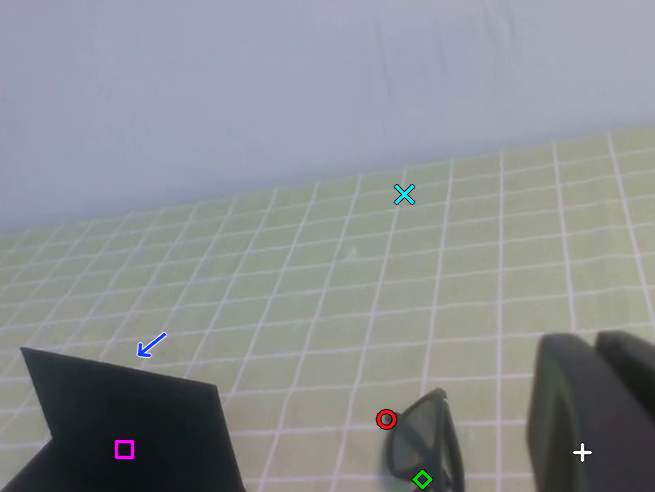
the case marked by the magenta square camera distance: 45.3 cm.
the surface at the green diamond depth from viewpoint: 41.2 cm.
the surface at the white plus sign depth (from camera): 8.3 cm.
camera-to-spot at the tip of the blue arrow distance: 63.0 cm.
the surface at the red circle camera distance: 48.8 cm.
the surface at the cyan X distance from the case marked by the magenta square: 38.5 cm.
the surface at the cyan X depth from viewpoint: 73.6 cm.
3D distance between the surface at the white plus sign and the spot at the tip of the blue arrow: 58.1 cm.
